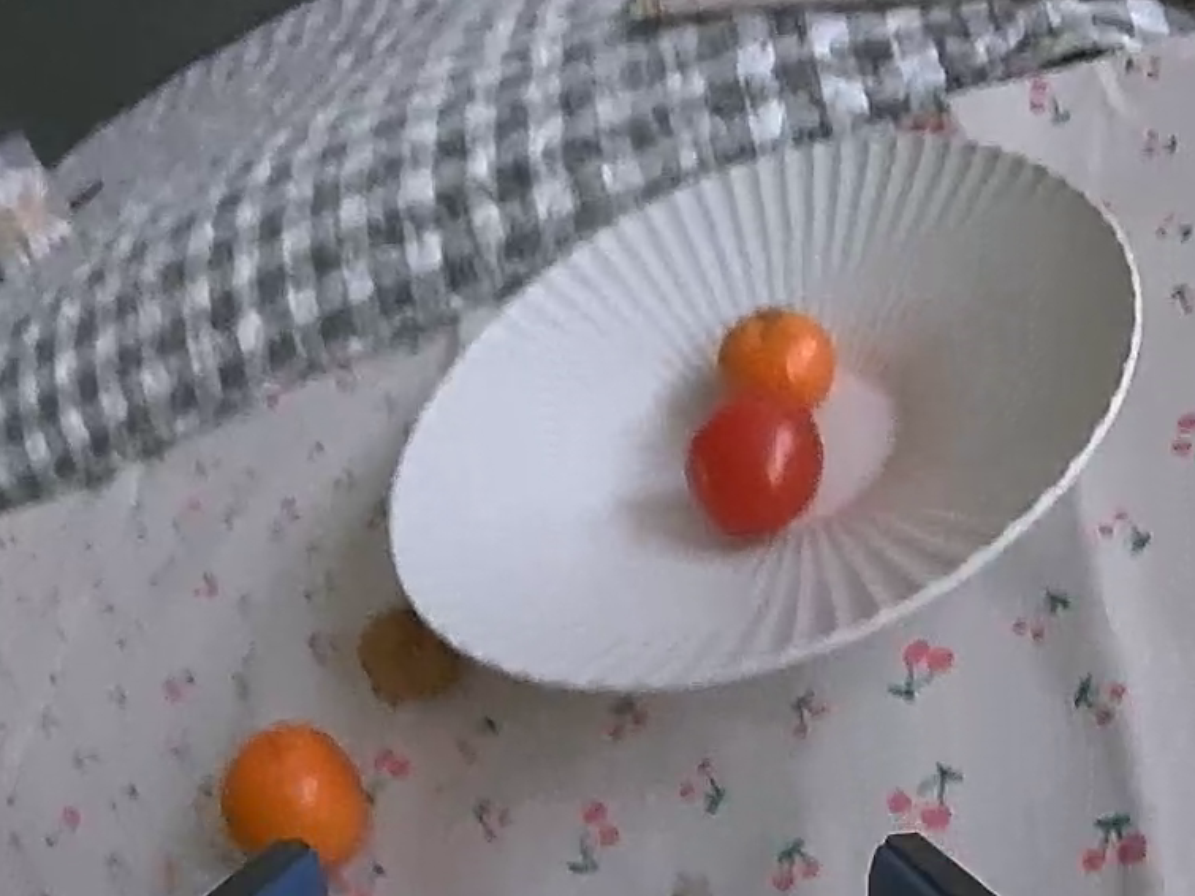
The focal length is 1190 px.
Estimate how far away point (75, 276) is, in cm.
59.5
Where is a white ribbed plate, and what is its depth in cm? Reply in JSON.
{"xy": [972, 292], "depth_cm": 31.4}
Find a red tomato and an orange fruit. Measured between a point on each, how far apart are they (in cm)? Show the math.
Red tomato: at (752, 463), depth ≈ 29.7 cm
Orange fruit: at (295, 784), depth ≈ 29.8 cm
Gap across the image ≈ 14.4 cm
Depth gap = 29.8 − 29.7 = 0.1 cm
Total distance = √(gap across the image² + depth gap²) = √(14.4² + 0.1²) = 14.4 cm
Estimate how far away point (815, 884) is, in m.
0.242
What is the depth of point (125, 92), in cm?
96.6
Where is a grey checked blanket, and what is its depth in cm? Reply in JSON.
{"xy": [409, 141], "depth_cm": 50.3}
